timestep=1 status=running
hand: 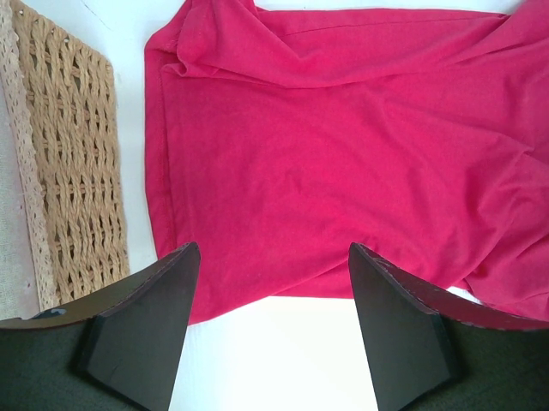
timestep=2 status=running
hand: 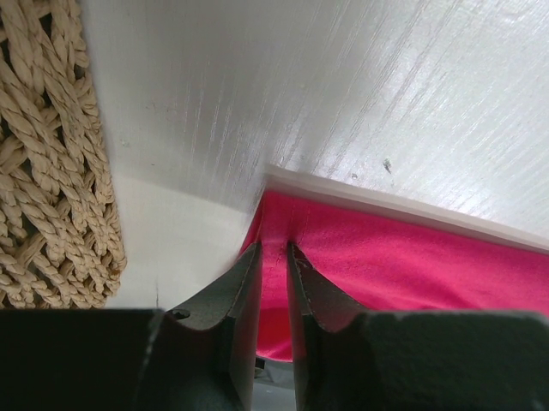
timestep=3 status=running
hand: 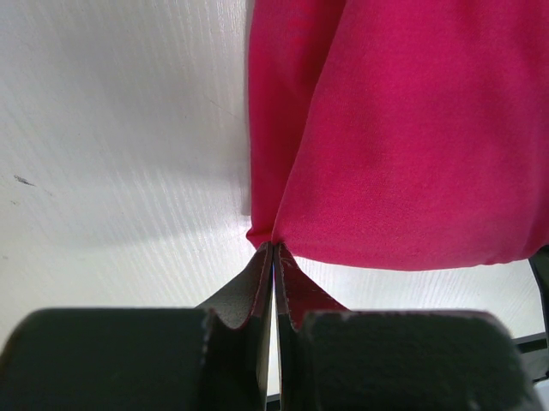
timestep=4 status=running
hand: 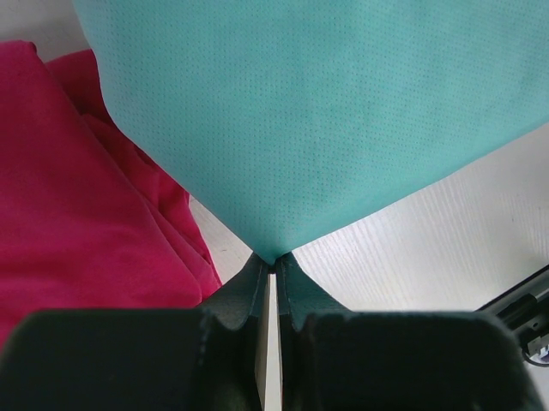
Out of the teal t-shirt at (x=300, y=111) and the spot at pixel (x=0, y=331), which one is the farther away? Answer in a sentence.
The spot at pixel (x=0, y=331) is the farther one.
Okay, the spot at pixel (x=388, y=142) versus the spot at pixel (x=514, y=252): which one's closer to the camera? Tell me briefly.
the spot at pixel (x=388, y=142)
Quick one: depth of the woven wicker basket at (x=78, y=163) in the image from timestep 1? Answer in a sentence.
I'd estimate 11 inches.
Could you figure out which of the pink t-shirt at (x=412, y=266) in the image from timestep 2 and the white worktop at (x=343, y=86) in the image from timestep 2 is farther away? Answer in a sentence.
The pink t-shirt is the farther one.
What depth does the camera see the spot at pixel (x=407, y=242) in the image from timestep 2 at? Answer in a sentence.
I'd say 6 inches.
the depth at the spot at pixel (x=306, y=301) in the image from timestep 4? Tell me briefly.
Roughly 3 inches from the viewpoint.
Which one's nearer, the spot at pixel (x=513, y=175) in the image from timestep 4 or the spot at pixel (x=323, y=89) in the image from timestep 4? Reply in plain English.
Looks like the spot at pixel (x=323, y=89) in the image from timestep 4.
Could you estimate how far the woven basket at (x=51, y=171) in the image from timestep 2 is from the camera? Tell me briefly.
Maybe 4 inches.
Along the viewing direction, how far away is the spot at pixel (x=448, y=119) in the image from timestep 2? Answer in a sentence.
That's 4 inches.
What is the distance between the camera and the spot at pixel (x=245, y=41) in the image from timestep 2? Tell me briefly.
About 4 inches from the camera.
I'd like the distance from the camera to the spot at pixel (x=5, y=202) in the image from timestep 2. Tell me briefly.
Roughly 3 inches.
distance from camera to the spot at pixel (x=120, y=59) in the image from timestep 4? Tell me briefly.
4 inches or so.
